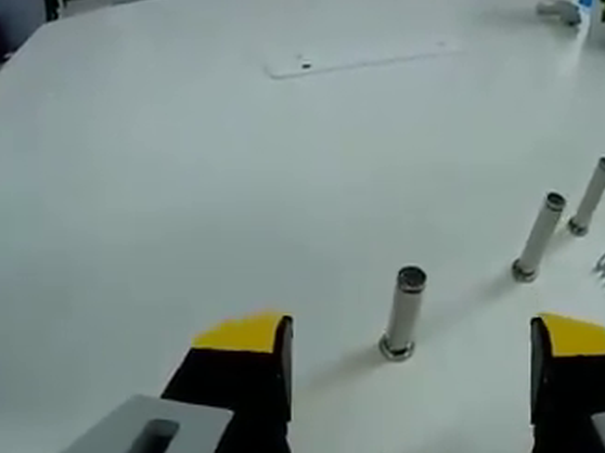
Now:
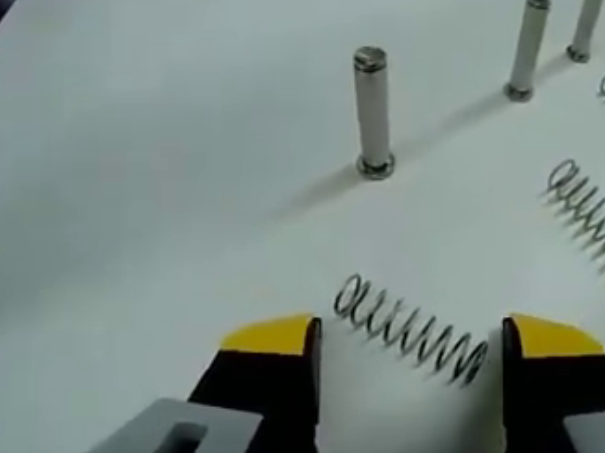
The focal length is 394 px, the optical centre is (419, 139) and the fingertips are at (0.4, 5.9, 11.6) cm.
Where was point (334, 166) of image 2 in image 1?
[357, 342]
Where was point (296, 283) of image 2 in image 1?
out of view
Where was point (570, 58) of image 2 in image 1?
[571, 231]
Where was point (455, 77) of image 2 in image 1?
[466, 253]
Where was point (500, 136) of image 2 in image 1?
[507, 319]
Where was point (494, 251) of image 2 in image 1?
[501, 430]
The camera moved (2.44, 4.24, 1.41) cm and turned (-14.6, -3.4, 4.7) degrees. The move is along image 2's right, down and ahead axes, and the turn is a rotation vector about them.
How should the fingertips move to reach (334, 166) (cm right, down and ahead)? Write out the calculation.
Same point in image 1: (357, 342)
Lens distortion: too large to triangulate
Depth ≈ 17.4 cm
Right of the camera = (x − centre x) × depth / focal length = (334 − 419) × 17.4 / 394 = -3.8 cm
Down from the camera = (y − centre y) × depth / focal length = (166 − 139) × 17.4 / 394 = 1.2 cm
Offset = (right, down, depth) − fingertips = (-3.8, 1.2, 17.4) − (0.4, 5.9, 11.6) = (-4.2, -4.7, 5.8) cm
Would closing now pinch that exact spot? no
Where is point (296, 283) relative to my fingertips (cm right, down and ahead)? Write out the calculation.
Same point in image 1: out of view, so can't triangulate
Depth ≈ 13.5 cm
Right of the camera ≈ -4.6 cm
Down from the camera ≈ 5.3 cm
Offset = (right, down, depth) − fingertips = (-4.6, 5.3, 13.5) − (0.4, 5.9, 11.6) = (-5.0, -0.6, 1.9) cm
Would closing now pinch that exact spot? no
